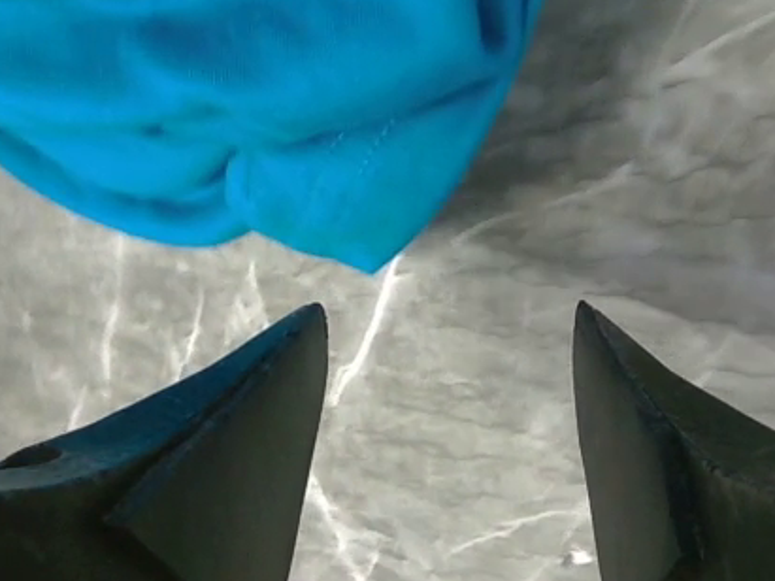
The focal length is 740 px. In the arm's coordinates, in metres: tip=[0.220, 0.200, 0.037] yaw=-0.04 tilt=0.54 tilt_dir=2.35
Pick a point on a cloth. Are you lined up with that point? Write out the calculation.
Cloth: at (221, 10)
Spot straight below the gripper: (496, 261)
Offset right in the picture ≈ -0.024 m
Offset up in the picture ≈ 0.065 m
Picture right, in the arm's axes = (cos(yaw), sin(yaw)) = (cos(-0.04), sin(-0.04)) = (0.999, -0.040)
Picture up, in the arm's axes = (-sin(yaw), cos(yaw)) = (0.040, 0.999)
Move = offset right × picture right + offset up × picture up = -0.024 × (0.999, -0.040) + 0.065 × (0.040, 0.999) = (-0.021, 0.066) m
Target = tip + move = (0.220, 0.200) + (-0.021, 0.066) = (0.199, 0.266) m
Distance to move = √((-0.021)² + 0.066²) = 0.069 m
Lined up (within 0.02 m)? 0.069 ≥ 0.02, so no
